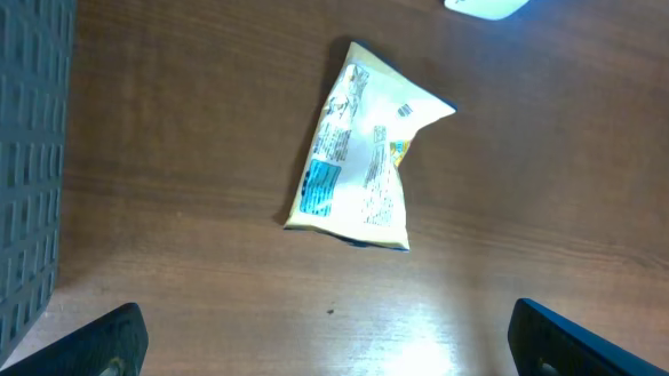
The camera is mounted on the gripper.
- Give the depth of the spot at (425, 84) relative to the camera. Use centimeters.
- 45.4 centimeters
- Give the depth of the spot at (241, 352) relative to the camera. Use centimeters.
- 41.4 centimeters
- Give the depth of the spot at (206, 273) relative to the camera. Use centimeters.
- 39.7 centimeters
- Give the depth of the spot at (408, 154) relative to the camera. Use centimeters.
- 45.5 centimeters
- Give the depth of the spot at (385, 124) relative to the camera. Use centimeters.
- 41.4 centimeters
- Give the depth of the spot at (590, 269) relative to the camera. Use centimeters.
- 55.3 centimeters
